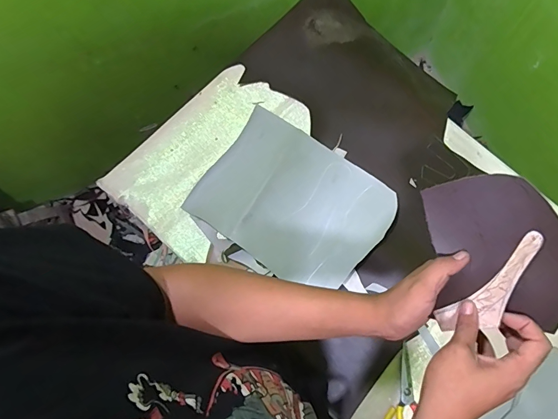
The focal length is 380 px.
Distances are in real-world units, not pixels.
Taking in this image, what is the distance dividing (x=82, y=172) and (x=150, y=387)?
1306 mm

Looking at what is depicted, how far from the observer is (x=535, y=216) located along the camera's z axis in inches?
13.59

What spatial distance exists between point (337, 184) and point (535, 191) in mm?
446

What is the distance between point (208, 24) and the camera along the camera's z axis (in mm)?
1039

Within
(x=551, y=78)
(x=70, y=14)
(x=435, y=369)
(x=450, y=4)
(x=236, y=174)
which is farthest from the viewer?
(x=450, y=4)

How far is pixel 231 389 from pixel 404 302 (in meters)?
0.19

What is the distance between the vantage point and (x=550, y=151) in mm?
1155

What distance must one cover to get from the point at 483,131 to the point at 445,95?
749 mm

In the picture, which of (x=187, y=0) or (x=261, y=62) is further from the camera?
(x=187, y=0)

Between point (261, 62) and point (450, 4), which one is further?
point (450, 4)

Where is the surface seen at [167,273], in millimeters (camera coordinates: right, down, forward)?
(-120, 70, 423)

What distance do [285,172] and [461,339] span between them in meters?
0.49

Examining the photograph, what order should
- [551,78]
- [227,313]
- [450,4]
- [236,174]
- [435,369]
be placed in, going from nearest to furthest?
[435,369] → [227,313] → [236,174] → [551,78] → [450,4]

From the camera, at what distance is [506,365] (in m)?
0.35

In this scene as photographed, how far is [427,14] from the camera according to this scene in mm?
1313

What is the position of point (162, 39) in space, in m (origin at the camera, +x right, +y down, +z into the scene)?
(-0.308, -0.454, 1.041)

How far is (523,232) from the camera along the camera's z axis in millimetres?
356

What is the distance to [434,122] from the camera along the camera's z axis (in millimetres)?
789

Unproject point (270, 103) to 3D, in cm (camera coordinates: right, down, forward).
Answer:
(-1.7, -22.9, 82.7)

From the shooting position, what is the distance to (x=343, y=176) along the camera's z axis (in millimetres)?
766

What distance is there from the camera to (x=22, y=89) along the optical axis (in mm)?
1070

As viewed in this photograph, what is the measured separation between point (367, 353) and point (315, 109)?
50.5 cm

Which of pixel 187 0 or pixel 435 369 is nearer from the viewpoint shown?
pixel 435 369
